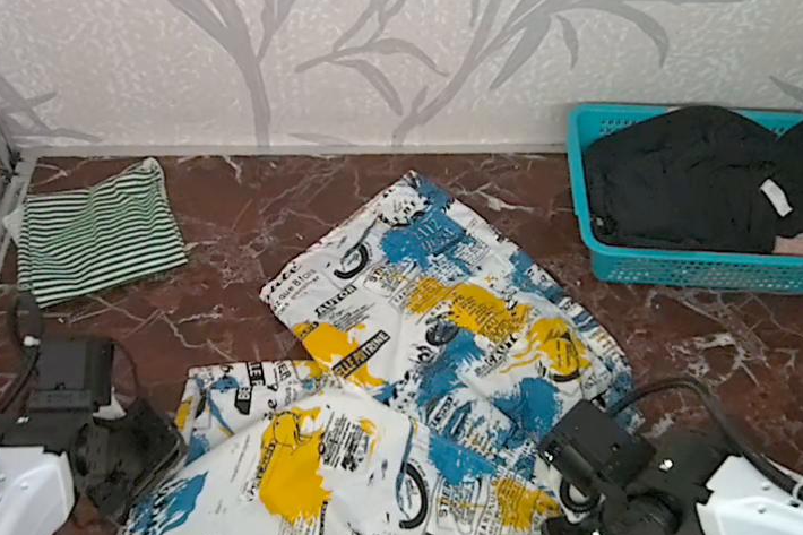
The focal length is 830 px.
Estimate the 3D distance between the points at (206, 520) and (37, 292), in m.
0.385
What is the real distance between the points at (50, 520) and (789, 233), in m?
0.896
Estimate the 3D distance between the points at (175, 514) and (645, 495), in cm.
47.5
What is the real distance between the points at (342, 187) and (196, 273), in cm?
24.7
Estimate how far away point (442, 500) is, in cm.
88.7
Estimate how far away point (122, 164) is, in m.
1.223
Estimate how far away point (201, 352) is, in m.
1.030
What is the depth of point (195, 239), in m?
1.145
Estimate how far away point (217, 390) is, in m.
0.977
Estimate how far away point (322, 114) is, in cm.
123.3
